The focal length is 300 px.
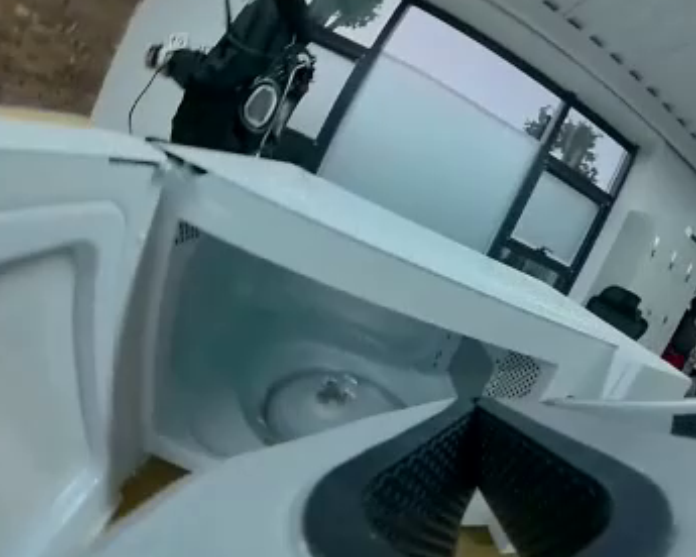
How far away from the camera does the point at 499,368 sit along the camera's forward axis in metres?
0.269

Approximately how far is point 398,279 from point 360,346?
285mm

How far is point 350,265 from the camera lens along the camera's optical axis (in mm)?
170

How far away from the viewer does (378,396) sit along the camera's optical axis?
369mm

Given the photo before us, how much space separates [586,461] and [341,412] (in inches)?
11.89

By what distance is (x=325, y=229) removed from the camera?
166 mm

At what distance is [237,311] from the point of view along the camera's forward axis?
1.254ft

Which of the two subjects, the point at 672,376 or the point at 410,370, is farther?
the point at 410,370

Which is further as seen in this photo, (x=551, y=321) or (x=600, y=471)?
(x=551, y=321)

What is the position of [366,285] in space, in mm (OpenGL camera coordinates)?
(10, -4, -171)

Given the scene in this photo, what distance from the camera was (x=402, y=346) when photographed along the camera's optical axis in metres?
0.439

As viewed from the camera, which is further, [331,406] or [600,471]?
[331,406]

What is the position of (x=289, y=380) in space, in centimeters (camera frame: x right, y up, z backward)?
(-6.7, -11.1, -34.8)

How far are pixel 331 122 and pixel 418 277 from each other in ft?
7.530

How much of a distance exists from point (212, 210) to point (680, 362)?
355.2 cm

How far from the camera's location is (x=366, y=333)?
0.440 m

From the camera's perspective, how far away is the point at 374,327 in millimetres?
440

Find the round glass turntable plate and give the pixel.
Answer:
(321, 398)
